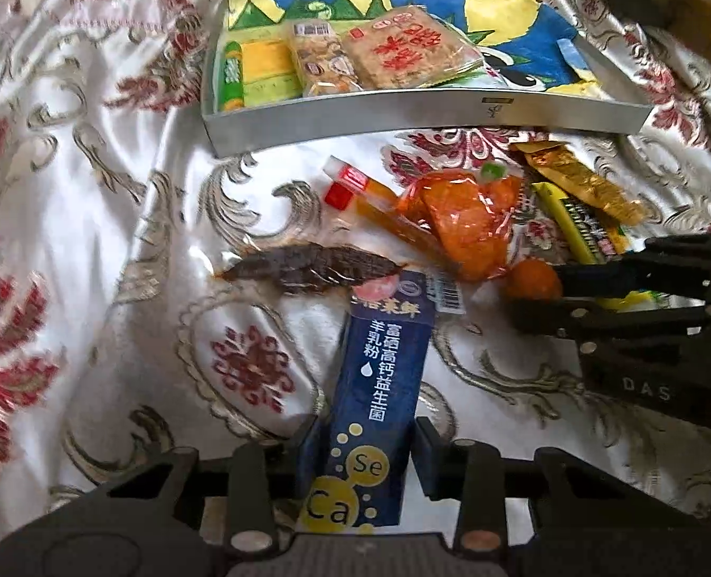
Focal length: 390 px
Check: point 567,171 nearer than 44cm to camera? (yes/no)
Answer:
Yes.
From point 692,316, how far is point 93,252? Use centimeters.
Answer:
About 26.7cm.
distance camera point 93,252
Use centimeters.
Answer:
About 16.5cm.
What's the distance from my viewpoint to point 249,310? Use centimeters.
Answer:
About 17.5cm.
